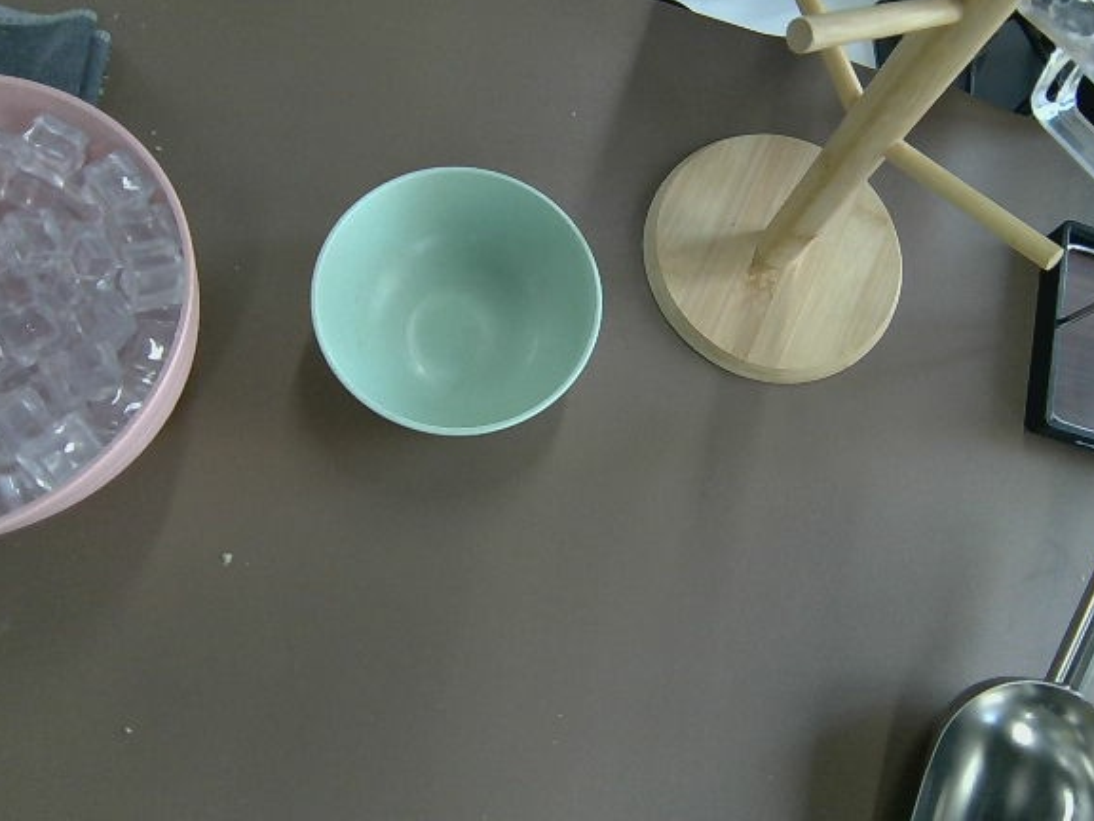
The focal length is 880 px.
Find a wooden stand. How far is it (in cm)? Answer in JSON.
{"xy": [773, 259], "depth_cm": 47.8}
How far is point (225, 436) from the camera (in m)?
0.431
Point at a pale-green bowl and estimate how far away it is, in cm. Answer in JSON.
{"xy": [456, 289], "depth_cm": 46.0}
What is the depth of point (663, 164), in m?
0.513
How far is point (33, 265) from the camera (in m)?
0.391
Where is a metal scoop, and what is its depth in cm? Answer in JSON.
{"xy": [1026, 749], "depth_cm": 41.8}
